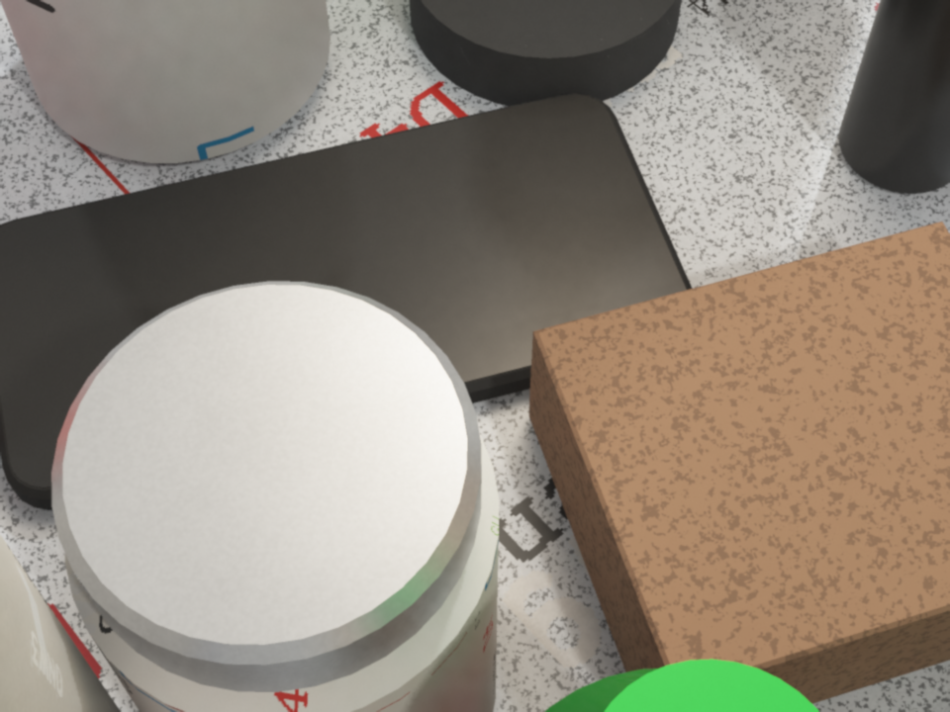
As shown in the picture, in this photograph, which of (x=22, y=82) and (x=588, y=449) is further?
(x=22, y=82)

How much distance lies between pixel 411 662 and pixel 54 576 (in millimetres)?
125

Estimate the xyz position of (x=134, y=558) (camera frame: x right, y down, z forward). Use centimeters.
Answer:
(-4.5, 2.7, 19.6)

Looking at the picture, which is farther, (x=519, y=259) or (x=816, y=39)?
(x=816, y=39)

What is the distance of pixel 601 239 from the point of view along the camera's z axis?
338mm

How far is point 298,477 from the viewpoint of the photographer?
0.663ft

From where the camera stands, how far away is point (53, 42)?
32.5cm

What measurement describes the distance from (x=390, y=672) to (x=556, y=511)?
0.11 m

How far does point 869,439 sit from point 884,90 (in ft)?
0.31

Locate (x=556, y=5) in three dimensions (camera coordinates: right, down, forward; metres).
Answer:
(0.020, -0.086, 0.362)

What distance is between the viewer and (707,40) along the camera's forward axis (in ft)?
1.25

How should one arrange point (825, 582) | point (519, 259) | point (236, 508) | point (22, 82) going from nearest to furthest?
point (236, 508), point (825, 582), point (519, 259), point (22, 82)

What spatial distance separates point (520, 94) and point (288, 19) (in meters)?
0.06

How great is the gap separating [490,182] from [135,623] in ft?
0.59

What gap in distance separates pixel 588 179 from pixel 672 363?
0.243ft

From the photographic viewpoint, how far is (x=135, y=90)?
331mm

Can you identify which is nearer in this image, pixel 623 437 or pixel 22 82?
pixel 623 437

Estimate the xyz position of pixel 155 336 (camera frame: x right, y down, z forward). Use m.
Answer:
(-0.046, -0.003, 0.214)

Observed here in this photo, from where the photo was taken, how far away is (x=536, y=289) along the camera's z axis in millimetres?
331

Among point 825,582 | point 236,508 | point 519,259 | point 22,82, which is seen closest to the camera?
point 236,508

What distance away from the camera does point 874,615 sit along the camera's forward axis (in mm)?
261

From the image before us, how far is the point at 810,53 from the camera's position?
0.38 m

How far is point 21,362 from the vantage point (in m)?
0.32
